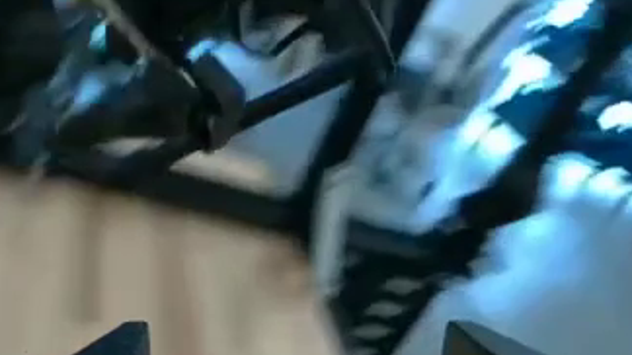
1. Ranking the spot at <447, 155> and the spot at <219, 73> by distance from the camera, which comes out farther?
spot at <447, 155>
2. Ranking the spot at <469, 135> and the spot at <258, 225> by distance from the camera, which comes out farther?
spot at <469, 135>
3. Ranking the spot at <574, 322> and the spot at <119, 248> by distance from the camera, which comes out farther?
spot at <574, 322>
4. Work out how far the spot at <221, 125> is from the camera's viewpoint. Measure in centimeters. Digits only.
33.8
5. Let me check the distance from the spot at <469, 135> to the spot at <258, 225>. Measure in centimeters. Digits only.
393.0
